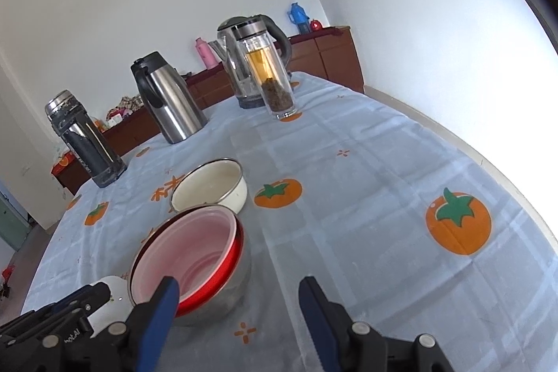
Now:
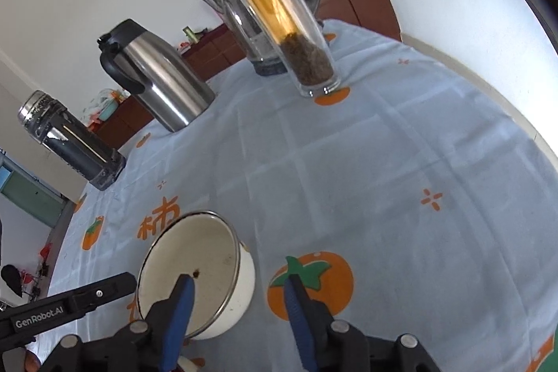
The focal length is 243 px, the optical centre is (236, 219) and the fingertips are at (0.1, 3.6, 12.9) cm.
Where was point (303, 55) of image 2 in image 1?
[275, 92]
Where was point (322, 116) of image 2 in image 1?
[284, 126]
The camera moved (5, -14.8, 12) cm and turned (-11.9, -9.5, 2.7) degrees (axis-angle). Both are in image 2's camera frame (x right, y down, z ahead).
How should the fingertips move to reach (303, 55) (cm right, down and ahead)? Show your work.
In image 1: (275, 92)
Lens distortion: too large to triangulate
Estimated depth ~ 23.4 cm
Right of the camera ~ 8.0 cm
Down from the camera ~ -19.8 cm
From the fingertips = (right, down, depth) - fingertips = (8.0, -19.8, 23.4) - (0.1, 3.6, 12.9) = (7.9, -23.4, 10.5) cm
If I closed now, would that point be between the fingertips? no
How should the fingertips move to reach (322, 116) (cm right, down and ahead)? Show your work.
In image 1: (284, 126)
Lens distortion: noticeable, but triangulation still works here
Corrected for the turn = (284, 126) rotated by (11.9, 9.5, -2.7) degrees = (330, 52)
Shift in y = 52 - 116 = -64 px
Pixels from centre = 52 - 219 = -167 px
Depth = (focal length * move down - pixels from centre * move ahead) / shift = (243 * (-14.8) - (-167) * 12) / (-64) = (-3596.4 - (-2004)) / (-64) = -1592.4 / (-64) = 24.9 cm
Right of the camera ~ 9.9 cm
Down from the camera ~ -12.0 cm
From the fingertips = (right, down, depth) - fingertips = (9.9, -12.0, 24.9) - (0.1, 3.6, 12.9) = (9.8, -15.6, 12.0) cm
If I closed now, would that point be between the fingertips? no
